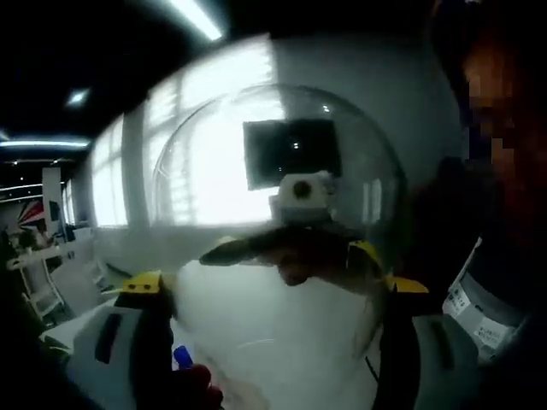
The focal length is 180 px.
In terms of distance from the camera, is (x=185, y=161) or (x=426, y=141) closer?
(x=426, y=141)

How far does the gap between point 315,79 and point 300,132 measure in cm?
65.0

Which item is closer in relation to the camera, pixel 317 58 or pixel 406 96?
pixel 406 96

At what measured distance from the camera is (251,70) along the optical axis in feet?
4.580

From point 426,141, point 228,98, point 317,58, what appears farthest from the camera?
point 228,98

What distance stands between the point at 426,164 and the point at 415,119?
0.365 metres

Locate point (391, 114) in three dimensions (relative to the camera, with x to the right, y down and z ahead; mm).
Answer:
(863, -638, 1074)

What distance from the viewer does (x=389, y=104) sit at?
41.95 inches

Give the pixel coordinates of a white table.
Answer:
[282,342]

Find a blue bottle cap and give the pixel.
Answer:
(182,354)

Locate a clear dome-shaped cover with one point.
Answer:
(256,162)

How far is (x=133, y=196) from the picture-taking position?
6.016 feet

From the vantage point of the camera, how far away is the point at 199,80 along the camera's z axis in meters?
1.547

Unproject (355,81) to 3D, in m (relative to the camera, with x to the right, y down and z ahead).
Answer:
(0.629, -0.942, 1.135)

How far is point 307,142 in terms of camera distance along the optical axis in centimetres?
104.8

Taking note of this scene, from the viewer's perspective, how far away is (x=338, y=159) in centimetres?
107.6

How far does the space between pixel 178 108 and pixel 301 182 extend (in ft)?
6.753

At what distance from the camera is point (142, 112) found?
1778 mm

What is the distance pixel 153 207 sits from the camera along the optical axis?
173.8 centimetres

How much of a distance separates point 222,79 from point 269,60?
51.0cm
